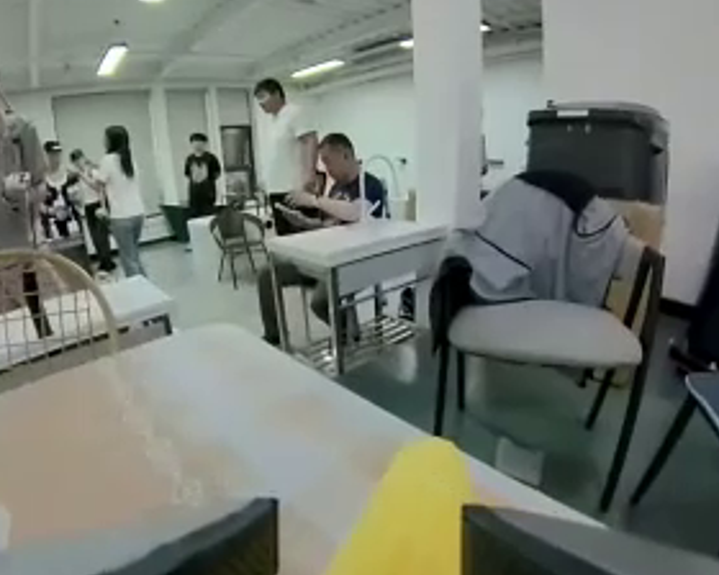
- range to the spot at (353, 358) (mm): 1731
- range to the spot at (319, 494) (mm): 186
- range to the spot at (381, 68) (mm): 5008
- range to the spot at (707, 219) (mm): 1565
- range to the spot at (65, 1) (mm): 2451
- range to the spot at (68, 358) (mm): 835
